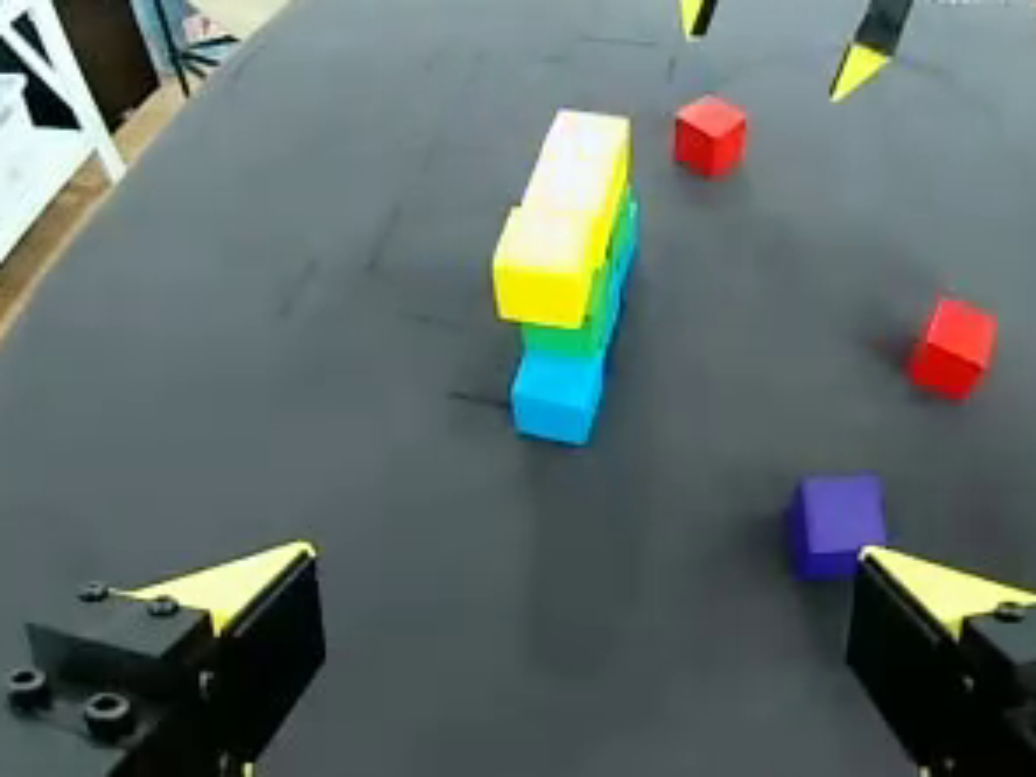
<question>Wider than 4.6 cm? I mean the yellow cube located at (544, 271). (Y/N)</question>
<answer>N.</answer>
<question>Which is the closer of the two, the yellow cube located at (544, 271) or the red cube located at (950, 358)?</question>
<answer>yellow cube</answer>
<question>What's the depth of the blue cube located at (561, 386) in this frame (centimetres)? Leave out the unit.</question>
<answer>28.6</answer>
